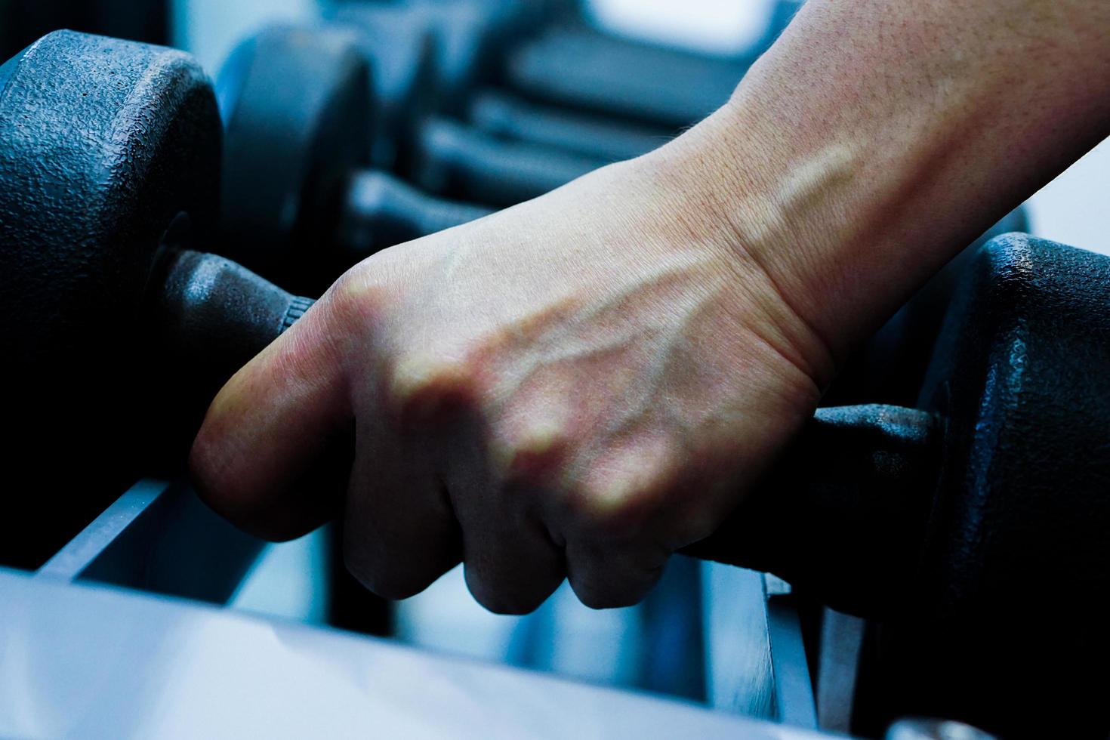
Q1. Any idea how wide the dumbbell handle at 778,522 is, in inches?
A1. Something like 1.2in.

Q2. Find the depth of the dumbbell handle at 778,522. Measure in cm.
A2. Estimated at 20.0cm.

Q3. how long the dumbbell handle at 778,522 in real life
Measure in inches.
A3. Maybe 4.9in.

